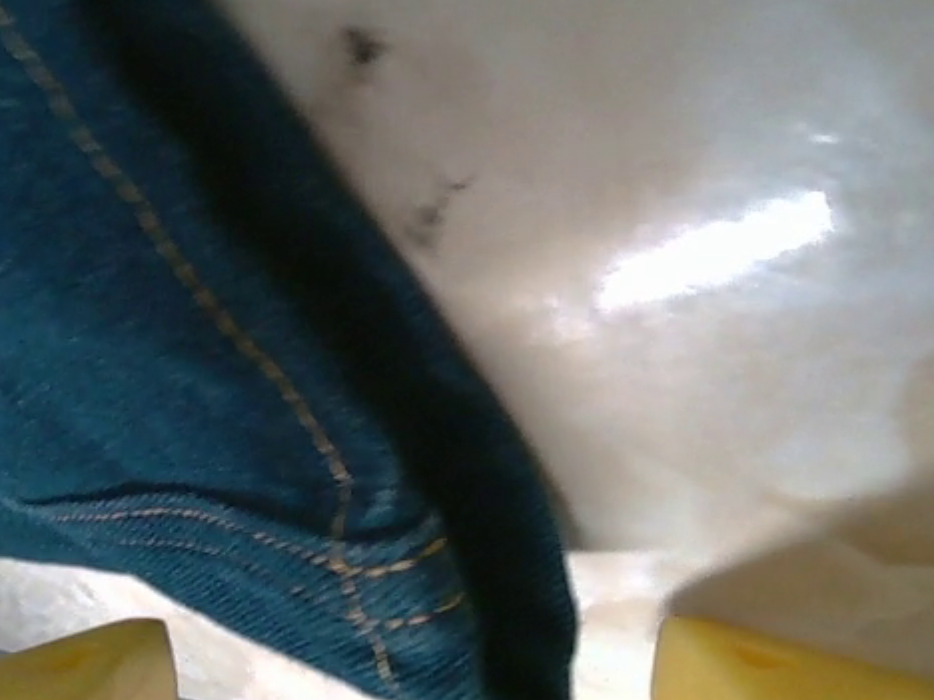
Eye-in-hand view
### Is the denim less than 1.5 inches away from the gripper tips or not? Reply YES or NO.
NO.

